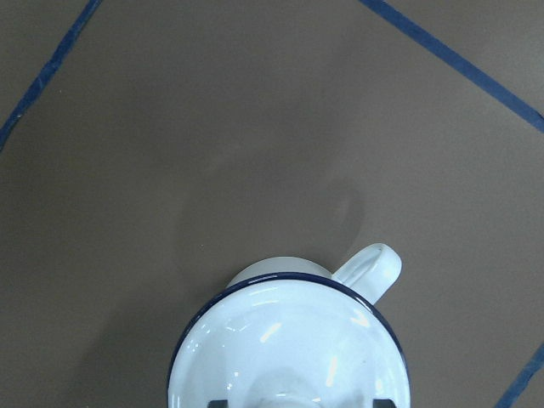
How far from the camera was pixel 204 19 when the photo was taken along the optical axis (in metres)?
0.272

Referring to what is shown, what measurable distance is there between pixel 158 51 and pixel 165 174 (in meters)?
0.086

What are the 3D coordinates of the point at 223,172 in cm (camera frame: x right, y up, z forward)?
(-3.4, 2.3, 27.4)

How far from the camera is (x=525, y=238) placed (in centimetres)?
26.8

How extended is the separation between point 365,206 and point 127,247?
168 millimetres

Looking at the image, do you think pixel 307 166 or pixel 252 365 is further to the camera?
pixel 307 166

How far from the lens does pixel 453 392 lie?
27.2 cm

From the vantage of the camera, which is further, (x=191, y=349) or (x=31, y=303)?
(x=31, y=303)

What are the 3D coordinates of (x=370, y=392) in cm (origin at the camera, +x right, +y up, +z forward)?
(4.2, -8.0, 16.9)

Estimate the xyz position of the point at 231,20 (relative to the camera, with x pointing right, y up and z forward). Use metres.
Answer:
(-0.028, 0.128, 0.272)

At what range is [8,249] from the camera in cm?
27.8

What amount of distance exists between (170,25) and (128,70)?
4.3cm

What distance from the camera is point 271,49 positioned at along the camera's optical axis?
10.69 inches

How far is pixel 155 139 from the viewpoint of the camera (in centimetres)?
27.4

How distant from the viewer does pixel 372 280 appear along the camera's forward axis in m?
0.234

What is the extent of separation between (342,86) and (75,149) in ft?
0.627

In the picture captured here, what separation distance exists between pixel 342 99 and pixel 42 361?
0.919 feet

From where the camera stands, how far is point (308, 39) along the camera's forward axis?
0.271 m

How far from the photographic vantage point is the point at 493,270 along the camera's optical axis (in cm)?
27.0

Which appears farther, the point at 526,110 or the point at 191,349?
the point at 526,110

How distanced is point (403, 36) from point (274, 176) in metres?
0.130
